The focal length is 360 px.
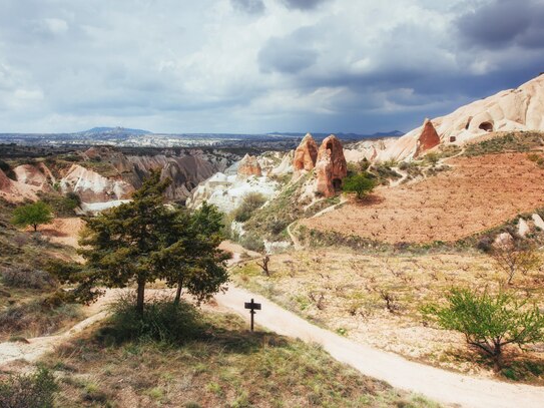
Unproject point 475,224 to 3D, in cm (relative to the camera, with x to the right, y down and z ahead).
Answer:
(1998, 197, 3540)

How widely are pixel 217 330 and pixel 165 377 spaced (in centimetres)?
605

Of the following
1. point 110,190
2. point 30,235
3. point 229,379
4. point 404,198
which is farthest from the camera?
point 110,190

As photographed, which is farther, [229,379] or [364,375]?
[364,375]

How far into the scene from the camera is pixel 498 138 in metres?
53.4

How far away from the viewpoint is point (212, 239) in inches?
566

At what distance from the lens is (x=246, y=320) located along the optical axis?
62.5ft

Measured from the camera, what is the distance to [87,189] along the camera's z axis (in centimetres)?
6803

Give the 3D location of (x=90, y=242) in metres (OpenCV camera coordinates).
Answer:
(-6.37, 1.34, 12.80)

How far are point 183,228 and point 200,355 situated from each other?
458 cm

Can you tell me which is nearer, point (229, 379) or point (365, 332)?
point (229, 379)

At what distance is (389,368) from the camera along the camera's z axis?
14.2 meters

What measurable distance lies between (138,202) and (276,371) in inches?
295

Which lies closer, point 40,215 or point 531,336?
point 531,336

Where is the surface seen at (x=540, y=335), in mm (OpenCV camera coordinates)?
(10087, 4931, 13509)

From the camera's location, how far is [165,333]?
12959 millimetres

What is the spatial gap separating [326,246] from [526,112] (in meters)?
54.7

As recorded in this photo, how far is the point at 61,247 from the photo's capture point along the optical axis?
3395 cm

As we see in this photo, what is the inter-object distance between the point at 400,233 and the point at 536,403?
1001 inches

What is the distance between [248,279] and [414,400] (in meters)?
16.9

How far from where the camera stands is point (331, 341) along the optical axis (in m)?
16.7

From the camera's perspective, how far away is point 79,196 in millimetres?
63303

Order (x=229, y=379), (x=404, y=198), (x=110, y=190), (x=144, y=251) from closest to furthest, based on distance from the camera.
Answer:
(x=229, y=379), (x=144, y=251), (x=404, y=198), (x=110, y=190)
